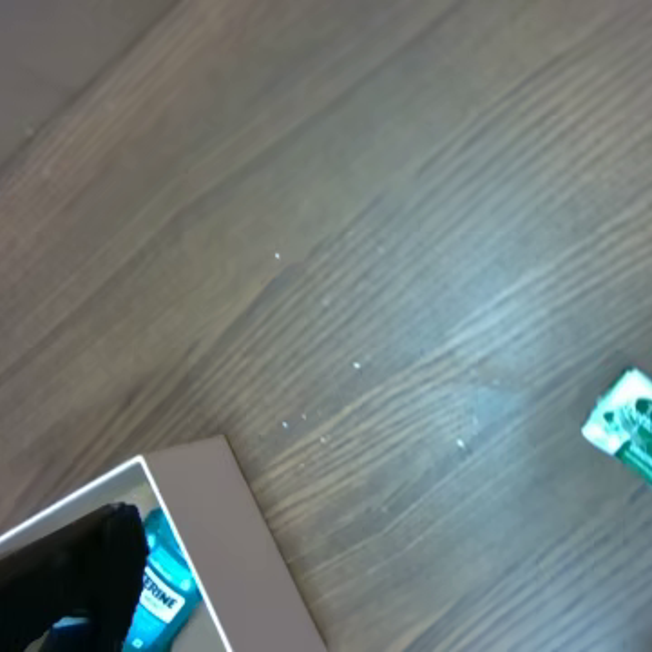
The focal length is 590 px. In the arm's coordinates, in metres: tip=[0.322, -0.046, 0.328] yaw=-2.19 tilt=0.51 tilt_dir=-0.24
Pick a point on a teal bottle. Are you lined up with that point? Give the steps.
Teal bottle: at (169, 600)
Where the gripper would land: (511, 392)
Error right in the image: about -0.252 m
Error up in the image: about -0.160 m
Image right, in the arm's axes = (cos(yaw), sin(yaw)) = (cos(-2.19), sin(-2.19)) = (-0.580, -0.814)
Image up, in the arm's axes = (-sin(yaw), cos(yaw)) = (0.814, -0.580)
Move = error right * image right + error up * image up = -0.252 * (-0.580, -0.814) + (-0.160) * (0.814, -0.580) = (0.016, 0.298) m
New position = tip + move = (0.322, -0.046) + (0.016, 0.298) = (0.338, 0.252) m
Length of the move = sqrt(0.016^2 + 0.298^2) = 0.298 m
Lined up (within 0.02 m)? 0.298 >= 0.02, so no
